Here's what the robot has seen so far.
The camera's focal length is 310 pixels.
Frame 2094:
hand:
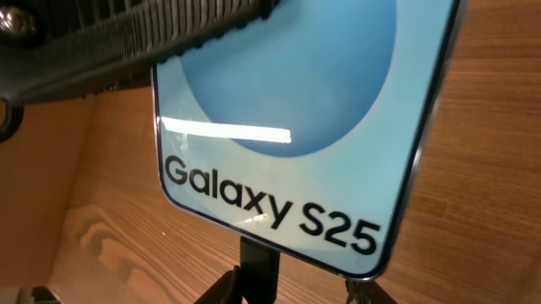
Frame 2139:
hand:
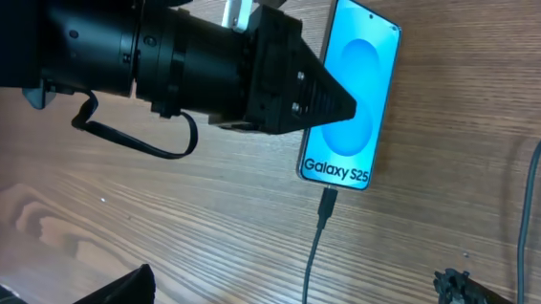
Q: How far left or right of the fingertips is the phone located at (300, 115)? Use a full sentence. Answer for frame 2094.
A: Laterally, the phone located at (300, 115) lies away from the gripper tips by 0.1 centimeters to the right.
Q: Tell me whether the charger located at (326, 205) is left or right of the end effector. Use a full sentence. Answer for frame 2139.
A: With respect to the fingers, the charger located at (326, 205) is located on the right.
